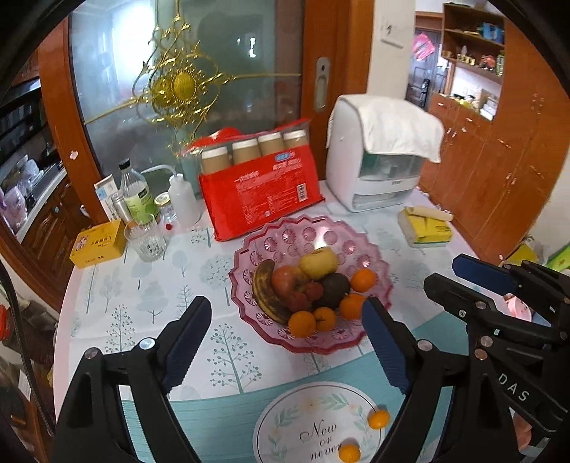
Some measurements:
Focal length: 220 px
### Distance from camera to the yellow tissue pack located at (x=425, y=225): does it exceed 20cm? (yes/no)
Yes

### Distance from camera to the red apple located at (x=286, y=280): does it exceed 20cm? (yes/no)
Yes

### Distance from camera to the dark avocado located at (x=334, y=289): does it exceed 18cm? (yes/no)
Yes

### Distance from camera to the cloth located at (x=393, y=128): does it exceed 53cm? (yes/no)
No

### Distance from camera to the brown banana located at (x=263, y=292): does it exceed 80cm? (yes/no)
No

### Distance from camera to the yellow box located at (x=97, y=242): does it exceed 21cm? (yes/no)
Yes

